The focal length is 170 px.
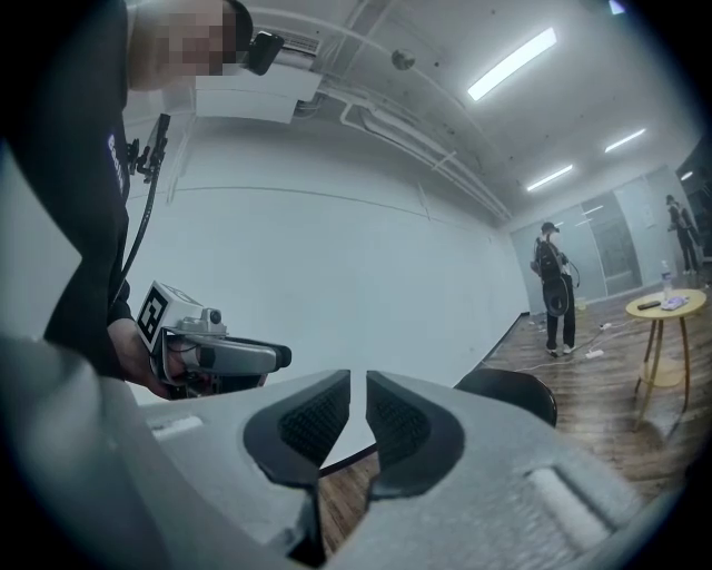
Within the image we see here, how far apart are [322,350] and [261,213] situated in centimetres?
101.5

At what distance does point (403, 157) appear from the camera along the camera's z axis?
2.083 metres

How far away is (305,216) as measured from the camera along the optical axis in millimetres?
1171

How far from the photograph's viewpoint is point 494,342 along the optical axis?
86.50 inches

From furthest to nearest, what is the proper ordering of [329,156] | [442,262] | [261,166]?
1. [442,262]
2. [329,156]
3. [261,166]

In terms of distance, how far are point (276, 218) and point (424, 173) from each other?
2.412 meters

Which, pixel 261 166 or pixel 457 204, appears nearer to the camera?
pixel 261 166

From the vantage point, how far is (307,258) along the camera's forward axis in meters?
1.114

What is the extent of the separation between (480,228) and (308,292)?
3563mm

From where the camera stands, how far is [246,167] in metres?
1.011

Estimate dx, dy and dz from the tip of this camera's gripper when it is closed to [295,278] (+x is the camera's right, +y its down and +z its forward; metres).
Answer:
(-0.397, -0.100, 0.940)

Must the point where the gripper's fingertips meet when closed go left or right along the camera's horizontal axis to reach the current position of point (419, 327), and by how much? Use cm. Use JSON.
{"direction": "right", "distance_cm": 57.5}

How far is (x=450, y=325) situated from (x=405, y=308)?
0.694 meters

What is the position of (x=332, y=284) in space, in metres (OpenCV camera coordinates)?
(-0.180, -0.012, 1.158)

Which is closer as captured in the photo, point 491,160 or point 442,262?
point 442,262

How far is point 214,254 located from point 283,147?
3.774 ft

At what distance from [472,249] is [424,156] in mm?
1654

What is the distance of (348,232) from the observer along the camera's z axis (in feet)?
4.339

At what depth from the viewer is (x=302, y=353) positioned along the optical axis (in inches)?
37.85

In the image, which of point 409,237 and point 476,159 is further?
point 476,159

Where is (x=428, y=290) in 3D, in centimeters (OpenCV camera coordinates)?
(72.1, 3.9, 162.8)

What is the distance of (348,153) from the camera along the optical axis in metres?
1.559

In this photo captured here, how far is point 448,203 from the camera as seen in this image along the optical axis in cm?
239.7

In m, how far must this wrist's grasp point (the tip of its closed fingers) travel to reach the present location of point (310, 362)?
1.004

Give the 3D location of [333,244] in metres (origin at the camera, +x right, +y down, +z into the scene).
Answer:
(-0.185, -0.314, 1.231)

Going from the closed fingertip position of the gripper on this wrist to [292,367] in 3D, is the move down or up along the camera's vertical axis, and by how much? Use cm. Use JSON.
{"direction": "down", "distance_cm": 43.8}

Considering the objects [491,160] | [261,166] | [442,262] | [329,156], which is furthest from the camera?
[491,160]
